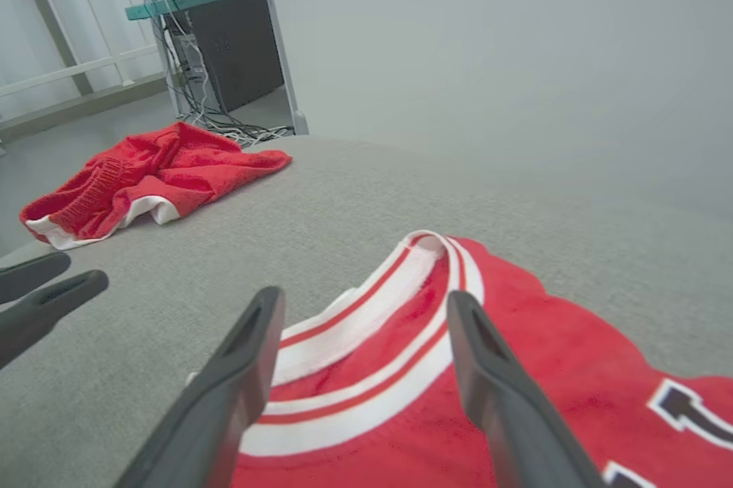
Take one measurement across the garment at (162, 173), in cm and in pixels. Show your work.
Physical size: about 21.3 cm
Edges: (24, 224), (238, 146)
Size in the image = sqrt((238 - 24)^2 + (224 - 146)^2) = 228 px
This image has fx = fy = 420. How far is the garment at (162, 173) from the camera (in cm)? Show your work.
Depth = focal length * physical size / size in the image = 420 * 21.3 / 228 = 39.2 cm
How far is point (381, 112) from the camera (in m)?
0.862
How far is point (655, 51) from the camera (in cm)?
48.3
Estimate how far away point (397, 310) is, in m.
0.193
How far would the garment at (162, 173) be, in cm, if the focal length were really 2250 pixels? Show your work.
Depth = focal length * physical size / size in the image = 2250 * 21.3 / 228 = 210.2 cm
